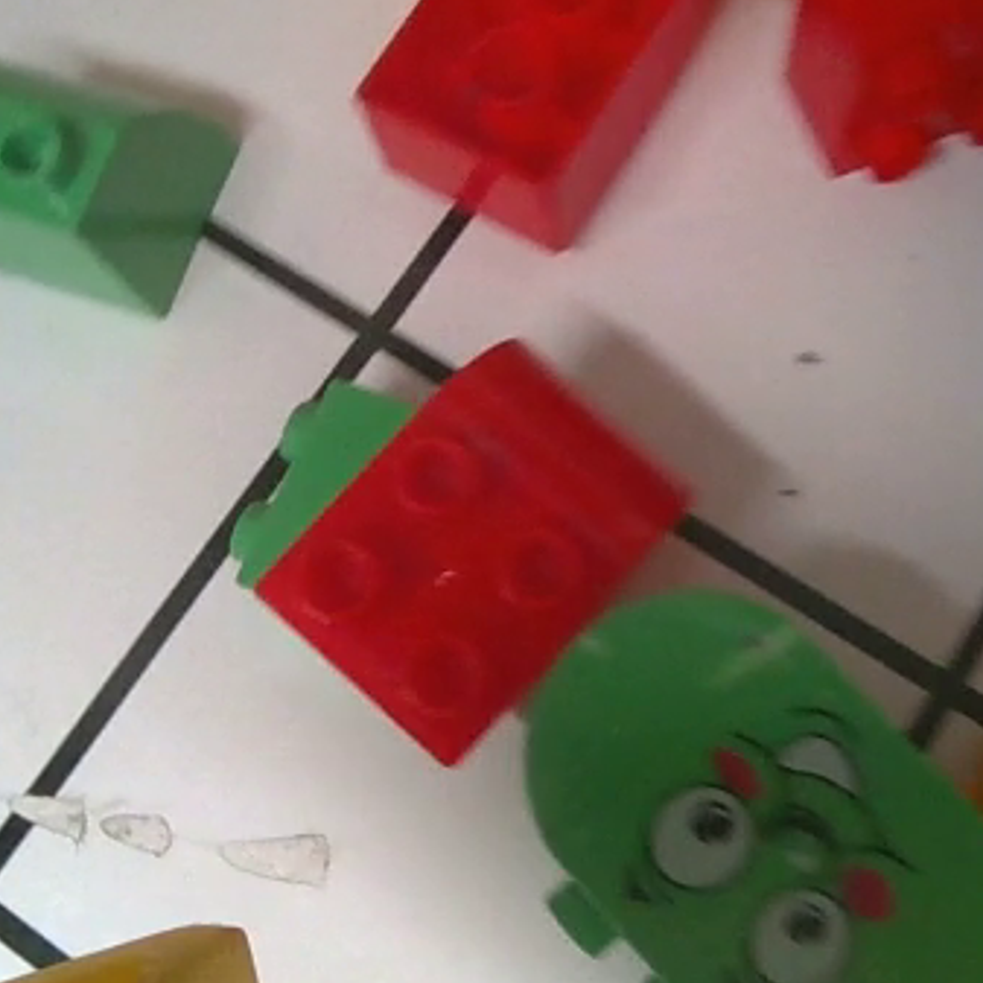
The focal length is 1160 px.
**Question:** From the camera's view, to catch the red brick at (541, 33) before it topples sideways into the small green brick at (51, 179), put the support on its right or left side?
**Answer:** Left.

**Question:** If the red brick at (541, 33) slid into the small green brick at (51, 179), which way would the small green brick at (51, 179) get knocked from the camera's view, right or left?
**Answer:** Left.

